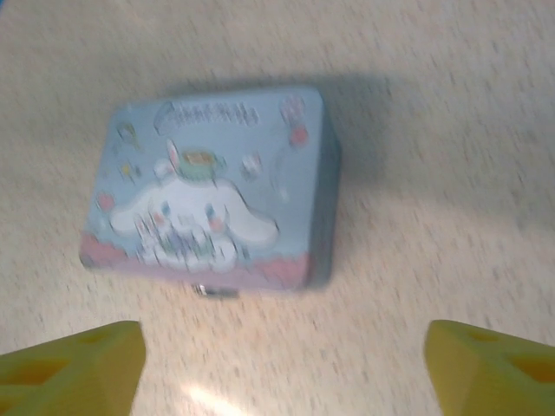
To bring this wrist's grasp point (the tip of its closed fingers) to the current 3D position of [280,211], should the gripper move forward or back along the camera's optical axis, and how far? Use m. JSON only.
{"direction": "forward", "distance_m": 0.106}

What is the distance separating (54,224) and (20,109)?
0.186 meters

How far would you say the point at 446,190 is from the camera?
0.241m

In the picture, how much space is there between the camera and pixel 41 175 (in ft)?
1.301

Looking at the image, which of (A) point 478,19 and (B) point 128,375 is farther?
(A) point 478,19

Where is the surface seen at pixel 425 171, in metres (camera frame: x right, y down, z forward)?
(0.108, -0.030, 0.248)

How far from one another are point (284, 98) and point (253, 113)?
23 millimetres

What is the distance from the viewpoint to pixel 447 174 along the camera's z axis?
0.242 m

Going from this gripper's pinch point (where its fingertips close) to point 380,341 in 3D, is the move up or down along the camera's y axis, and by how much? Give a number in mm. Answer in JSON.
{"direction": "down", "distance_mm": 55}

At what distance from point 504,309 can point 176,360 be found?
248mm

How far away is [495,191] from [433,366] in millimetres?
184

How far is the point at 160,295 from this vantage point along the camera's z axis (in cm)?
30.3

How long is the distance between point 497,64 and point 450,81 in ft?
0.107

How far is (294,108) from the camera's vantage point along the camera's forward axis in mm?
210

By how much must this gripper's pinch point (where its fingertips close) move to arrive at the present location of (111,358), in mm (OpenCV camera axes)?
(-40, -1, -15)

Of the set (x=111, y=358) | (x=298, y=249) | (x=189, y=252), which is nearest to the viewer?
(x=111, y=358)

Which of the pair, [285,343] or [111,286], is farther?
[111,286]

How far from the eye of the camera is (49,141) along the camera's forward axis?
0.405 m

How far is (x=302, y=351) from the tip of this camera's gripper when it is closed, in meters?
0.173

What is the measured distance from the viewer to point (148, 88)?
36.6 centimetres

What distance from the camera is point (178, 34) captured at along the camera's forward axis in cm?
36.8

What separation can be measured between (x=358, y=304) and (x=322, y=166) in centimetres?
10.6

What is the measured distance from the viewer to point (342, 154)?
0.271 meters

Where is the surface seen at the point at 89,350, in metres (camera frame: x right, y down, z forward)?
(-0.041, 0.030, 0.074)

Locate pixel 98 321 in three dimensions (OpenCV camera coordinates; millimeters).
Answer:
(-172, 105, 321)

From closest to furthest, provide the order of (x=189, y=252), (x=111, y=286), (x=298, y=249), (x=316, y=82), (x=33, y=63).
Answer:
(x=298, y=249) < (x=189, y=252) < (x=316, y=82) < (x=111, y=286) < (x=33, y=63)

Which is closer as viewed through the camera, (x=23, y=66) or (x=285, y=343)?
(x=285, y=343)
